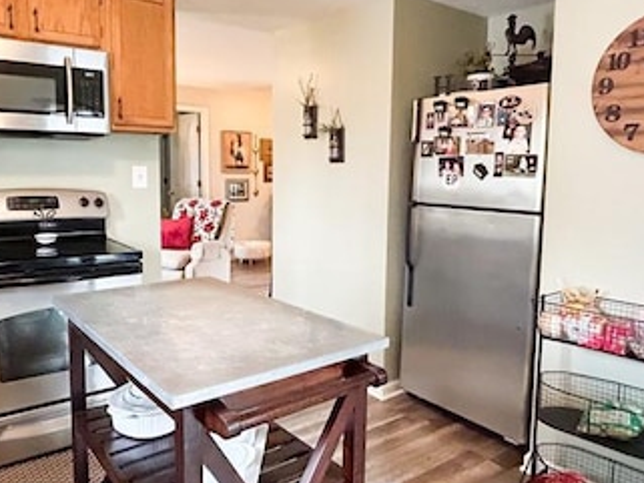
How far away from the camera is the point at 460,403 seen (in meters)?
2.94

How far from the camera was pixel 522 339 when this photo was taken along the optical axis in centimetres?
262

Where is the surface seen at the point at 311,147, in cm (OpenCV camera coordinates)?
(-8, -64, 363)

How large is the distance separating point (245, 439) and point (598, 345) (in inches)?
55.5

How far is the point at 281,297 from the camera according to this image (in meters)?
3.99

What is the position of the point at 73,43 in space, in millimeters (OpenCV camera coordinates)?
(-1266, -1005, 2641)

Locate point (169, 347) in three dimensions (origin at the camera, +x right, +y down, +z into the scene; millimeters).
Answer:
(-368, 250, 1280)

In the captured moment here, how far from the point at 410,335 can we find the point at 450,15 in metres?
1.95

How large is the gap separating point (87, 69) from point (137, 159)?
0.68m

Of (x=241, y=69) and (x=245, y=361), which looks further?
(x=241, y=69)

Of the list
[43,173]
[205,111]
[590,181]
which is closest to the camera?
[590,181]

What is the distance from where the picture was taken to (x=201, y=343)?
1314mm

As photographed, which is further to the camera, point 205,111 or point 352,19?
point 205,111

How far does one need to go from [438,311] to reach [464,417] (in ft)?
1.86

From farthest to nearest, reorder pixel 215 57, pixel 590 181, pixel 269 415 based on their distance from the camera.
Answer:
pixel 215 57 > pixel 590 181 > pixel 269 415

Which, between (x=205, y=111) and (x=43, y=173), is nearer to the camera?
(x=43, y=173)

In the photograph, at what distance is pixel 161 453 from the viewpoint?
1537mm

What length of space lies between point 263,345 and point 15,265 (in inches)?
60.8

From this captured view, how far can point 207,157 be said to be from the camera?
723cm

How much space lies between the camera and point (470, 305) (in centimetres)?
282

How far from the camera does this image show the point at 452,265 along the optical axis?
2.88 meters

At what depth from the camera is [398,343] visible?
3.32 metres

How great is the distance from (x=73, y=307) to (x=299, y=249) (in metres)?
2.30
